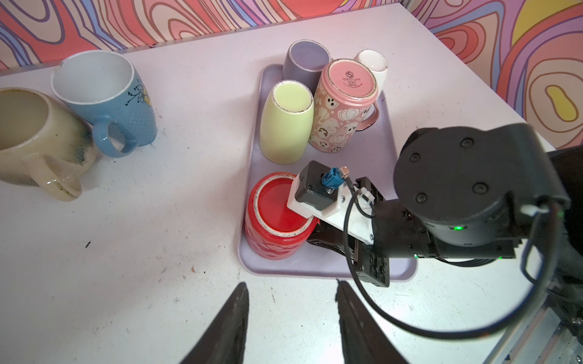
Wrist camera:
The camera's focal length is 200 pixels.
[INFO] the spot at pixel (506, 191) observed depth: 100 millimetres
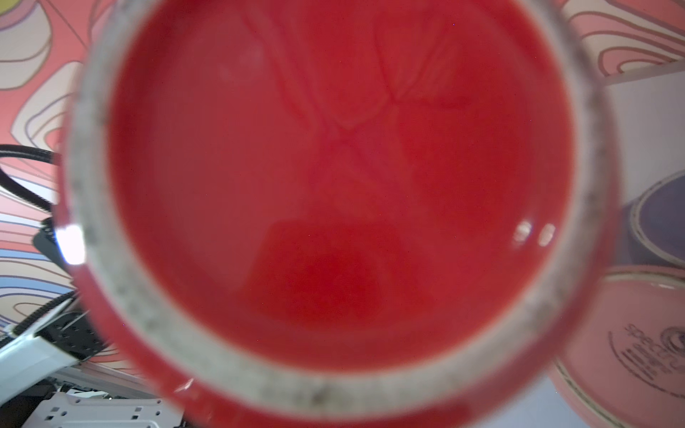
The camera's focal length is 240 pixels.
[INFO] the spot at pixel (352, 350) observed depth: 126 millimetres
